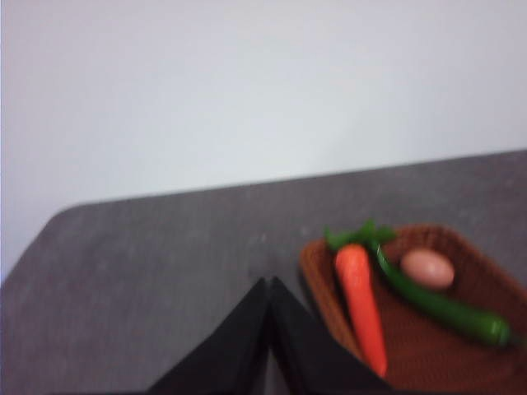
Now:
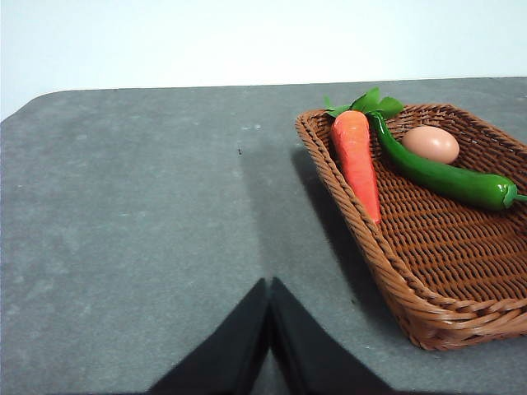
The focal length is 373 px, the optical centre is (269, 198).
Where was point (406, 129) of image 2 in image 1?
[402, 251]
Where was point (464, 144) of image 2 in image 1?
[457, 268]
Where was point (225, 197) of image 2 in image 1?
hidden
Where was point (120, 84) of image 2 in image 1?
[133, 194]
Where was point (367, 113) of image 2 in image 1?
[365, 241]
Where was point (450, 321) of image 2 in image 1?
out of view
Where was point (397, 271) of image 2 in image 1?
out of view
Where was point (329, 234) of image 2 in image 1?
hidden
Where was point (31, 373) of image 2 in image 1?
out of view
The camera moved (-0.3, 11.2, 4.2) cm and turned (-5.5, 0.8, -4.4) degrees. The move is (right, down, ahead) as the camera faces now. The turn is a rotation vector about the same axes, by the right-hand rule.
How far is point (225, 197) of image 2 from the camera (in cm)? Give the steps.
In image 1: hidden, so can't triangulate
Depth by eye ≈ 39.3 cm
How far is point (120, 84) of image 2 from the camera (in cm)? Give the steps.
In image 1: (133, 194)
Lens distortion: small
Without the rotation = (133, 194) rotated by (5.5, -0.8, 4.4) degrees = (128, 147)
Parallax in y = 147 - 84 = 63 px
Pixels from centre = 147 - 198 = -51 px
Depth = (focal length × move down - pixels from centre × move ahead) / parallax = (373 × 11.2 - (-51) × 4.2) / 63 = (4177.6 - (-214.2)) / 63 = 4391.8 / 63 = 69.7 cm
